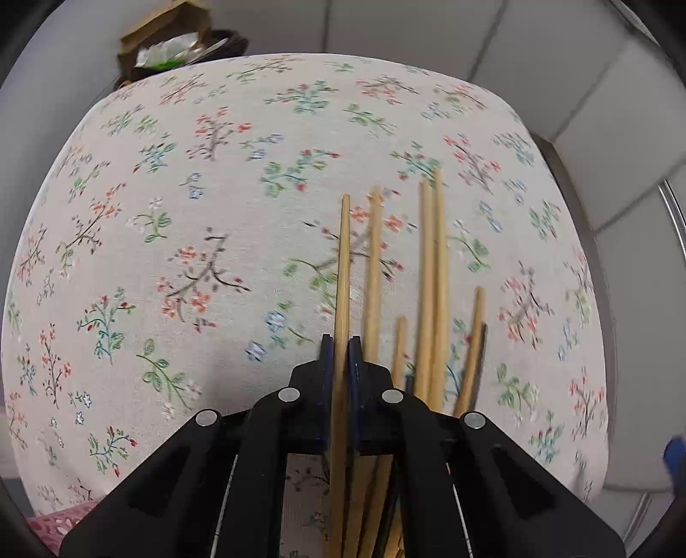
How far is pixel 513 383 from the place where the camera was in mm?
128

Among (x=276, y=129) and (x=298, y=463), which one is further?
(x=276, y=129)

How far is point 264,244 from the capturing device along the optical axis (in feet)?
0.452

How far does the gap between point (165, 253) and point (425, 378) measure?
15.9 centimetres

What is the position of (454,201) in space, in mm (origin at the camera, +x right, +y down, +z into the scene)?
(75, -53, 161)

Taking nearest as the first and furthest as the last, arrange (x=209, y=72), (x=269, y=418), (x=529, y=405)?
1. (x=269, y=418)
2. (x=529, y=405)
3. (x=209, y=72)

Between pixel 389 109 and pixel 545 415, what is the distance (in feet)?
0.853

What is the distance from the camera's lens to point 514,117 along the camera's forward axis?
216 mm

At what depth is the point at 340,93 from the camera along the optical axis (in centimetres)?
18.3

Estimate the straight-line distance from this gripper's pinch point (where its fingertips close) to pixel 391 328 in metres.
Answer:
0.027

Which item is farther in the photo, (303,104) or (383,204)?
(303,104)

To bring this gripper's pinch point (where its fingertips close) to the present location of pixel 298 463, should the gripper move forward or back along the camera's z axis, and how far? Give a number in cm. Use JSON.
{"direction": "back", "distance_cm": 2.5}

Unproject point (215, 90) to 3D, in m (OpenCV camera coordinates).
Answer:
(-0.118, -0.177, 0.177)

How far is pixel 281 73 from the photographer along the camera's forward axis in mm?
187

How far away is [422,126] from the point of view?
18.2cm

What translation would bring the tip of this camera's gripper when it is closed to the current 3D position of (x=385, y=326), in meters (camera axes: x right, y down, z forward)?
(0.021, -0.012, 0.001)

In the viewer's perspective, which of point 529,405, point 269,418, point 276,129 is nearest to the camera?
point 269,418

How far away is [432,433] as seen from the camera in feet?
0.198

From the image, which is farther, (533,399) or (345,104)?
(345,104)

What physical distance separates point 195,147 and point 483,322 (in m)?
0.227

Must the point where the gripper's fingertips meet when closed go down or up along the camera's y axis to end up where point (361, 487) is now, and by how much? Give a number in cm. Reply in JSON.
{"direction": "down", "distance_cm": 6.7}

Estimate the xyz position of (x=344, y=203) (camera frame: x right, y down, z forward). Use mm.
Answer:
(1, -45, 150)

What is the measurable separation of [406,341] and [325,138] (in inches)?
5.58

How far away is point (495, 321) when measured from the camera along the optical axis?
0.455ft

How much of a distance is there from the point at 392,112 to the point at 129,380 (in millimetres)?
263

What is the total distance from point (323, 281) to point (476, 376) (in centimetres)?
10.0

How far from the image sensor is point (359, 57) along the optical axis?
8.31 inches
